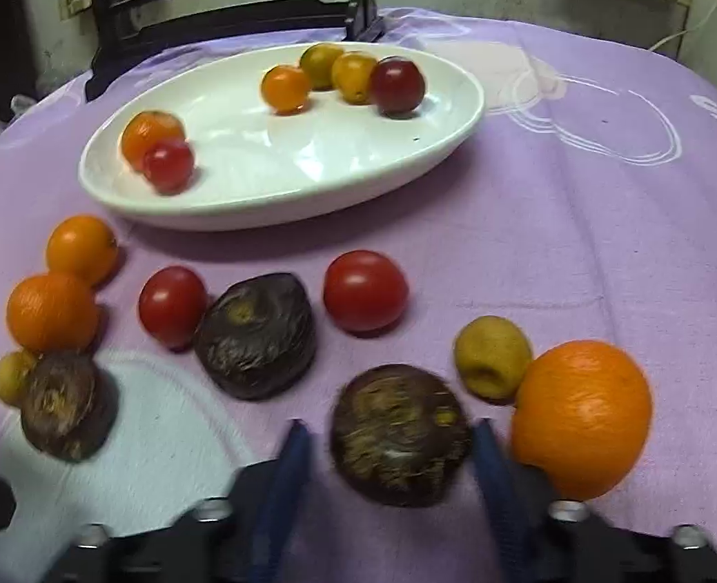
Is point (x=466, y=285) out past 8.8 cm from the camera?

yes

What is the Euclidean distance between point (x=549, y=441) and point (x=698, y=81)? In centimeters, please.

55.1 cm

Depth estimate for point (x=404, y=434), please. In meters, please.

0.107 m

